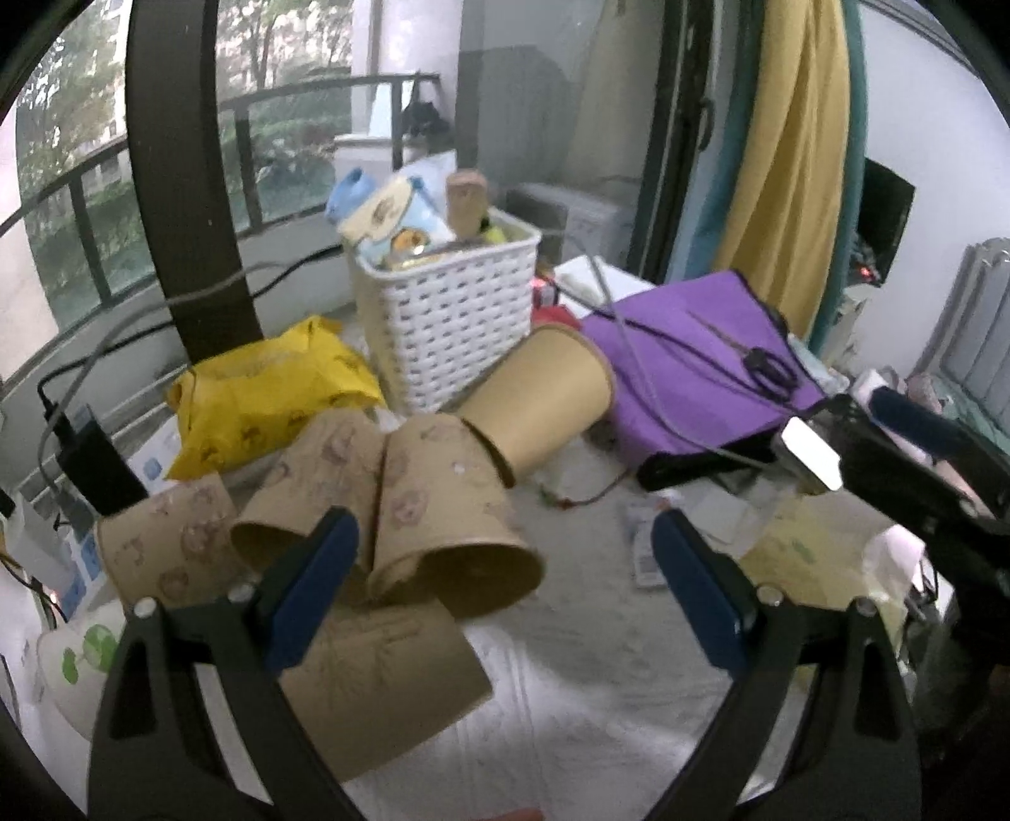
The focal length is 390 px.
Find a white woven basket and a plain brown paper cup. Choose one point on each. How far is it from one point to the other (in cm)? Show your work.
White woven basket: pixel (452, 316), depth ≈ 19.9 cm
Plain brown paper cup: pixel (543, 405), depth ≈ 19.4 cm
Gap across the image ≈ 6.6 cm
Depth gap = 19.9 − 19.4 = 0.5 cm
Total distance = √(gap across the image² + depth gap²) = √(6.6² + 0.5²) = 6.6 cm
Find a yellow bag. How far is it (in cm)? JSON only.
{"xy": [272, 392], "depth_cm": 18.3}
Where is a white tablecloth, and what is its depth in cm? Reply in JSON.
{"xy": [588, 638], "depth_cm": 15.7}
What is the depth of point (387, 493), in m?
0.154
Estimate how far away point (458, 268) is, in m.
0.183
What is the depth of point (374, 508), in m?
0.156
